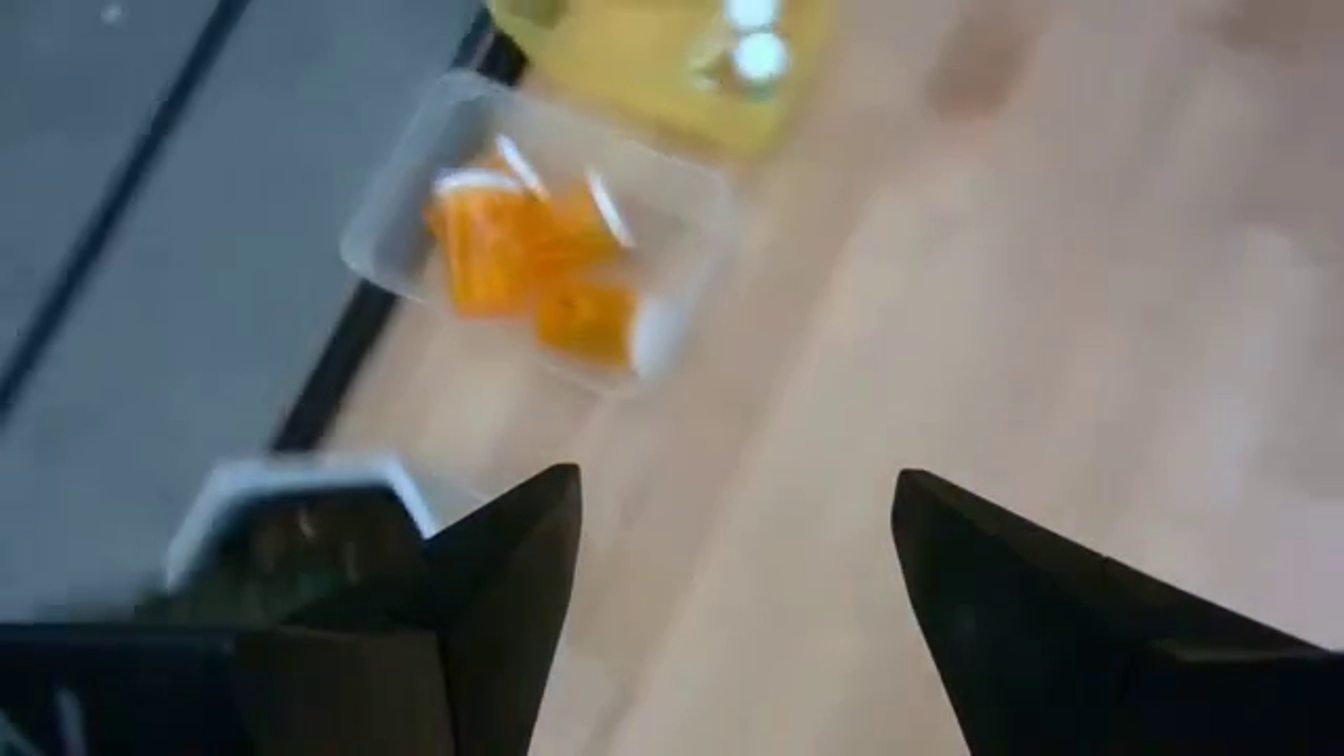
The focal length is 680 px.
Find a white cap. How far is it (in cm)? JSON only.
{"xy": [763, 51], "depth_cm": 39.3}
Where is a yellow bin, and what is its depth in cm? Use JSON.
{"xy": [618, 49], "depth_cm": 41.4}
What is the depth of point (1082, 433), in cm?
35.2
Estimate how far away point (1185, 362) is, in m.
0.35
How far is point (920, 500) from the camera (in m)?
0.09
